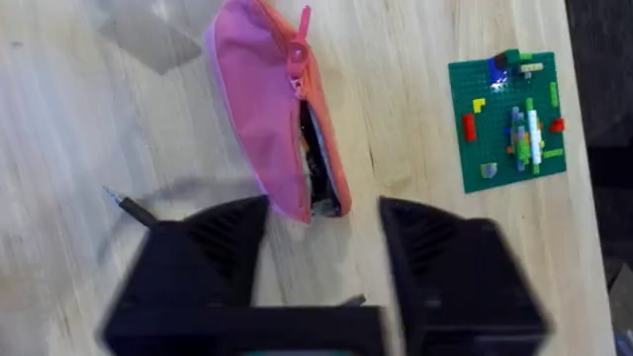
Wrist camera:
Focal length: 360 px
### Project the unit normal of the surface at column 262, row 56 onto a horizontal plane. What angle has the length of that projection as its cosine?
approximately 34 deg

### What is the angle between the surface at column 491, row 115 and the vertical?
approximately 88 deg

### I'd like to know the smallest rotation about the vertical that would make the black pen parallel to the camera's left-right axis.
approximately 42 deg

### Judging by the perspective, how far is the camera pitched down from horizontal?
approximately 75 deg

